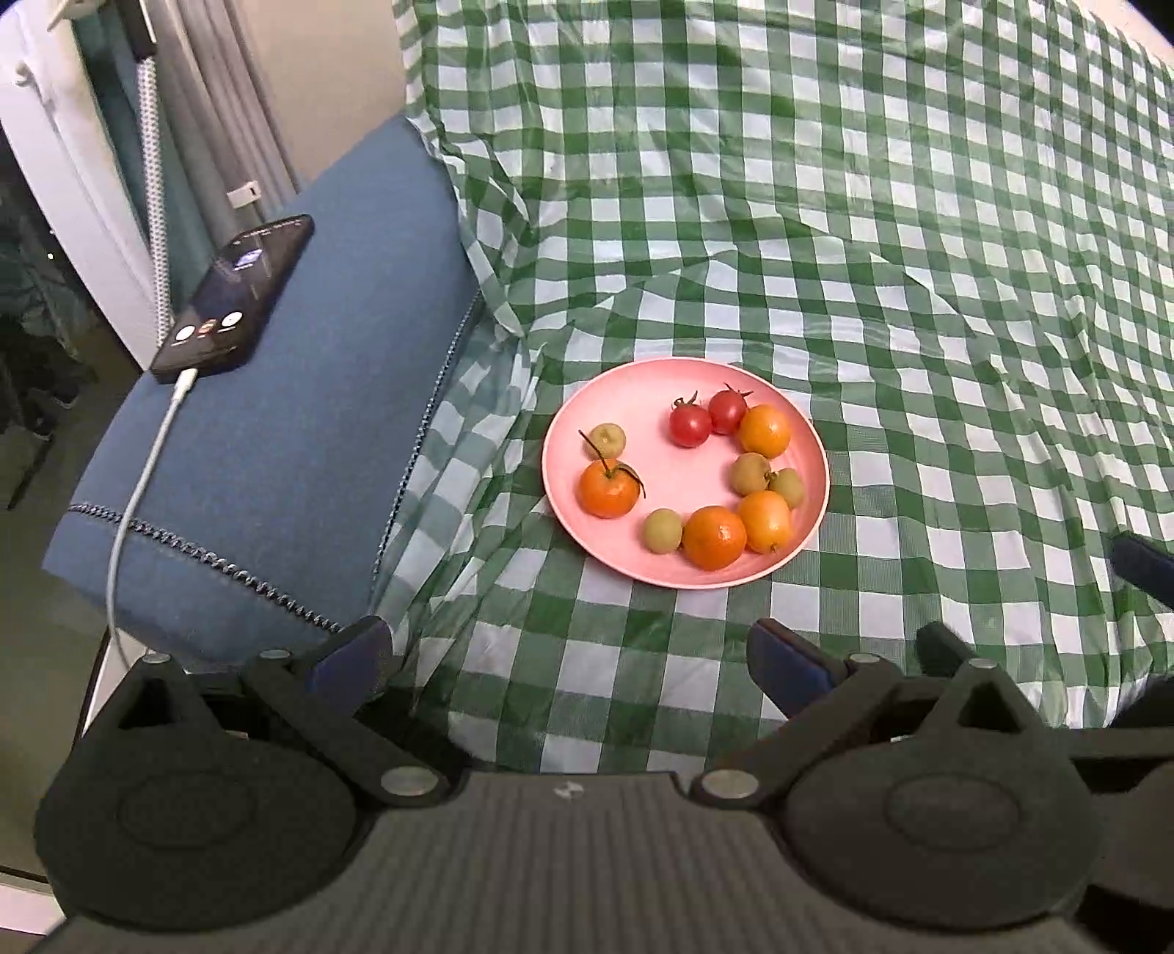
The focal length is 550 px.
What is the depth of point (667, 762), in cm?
27.7
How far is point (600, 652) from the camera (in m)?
0.31
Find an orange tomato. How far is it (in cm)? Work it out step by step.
Position in the image: (764, 511)
Opposite edges: (756, 491), (776, 550)
Size in pixels = sqrt((776 - 756)**2 + (550 - 491)**2) = 62 px
True size ~ 3.9 cm
Depth = focal length * true size / size in pixels = 550 * 3.9 / 62 = 34.6 cm
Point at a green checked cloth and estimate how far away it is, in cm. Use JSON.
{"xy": [910, 213], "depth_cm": 48.7}
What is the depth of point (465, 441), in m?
0.36
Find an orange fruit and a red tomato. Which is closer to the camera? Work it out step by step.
Orange fruit: pixel (715, 534), depth ~ 31.7 cm
Red tomato: pixel (690, 425), depth ~ 37.8 cm
Compare the depths: 31.7 < 37.8
Closer to the camera: orange fruit
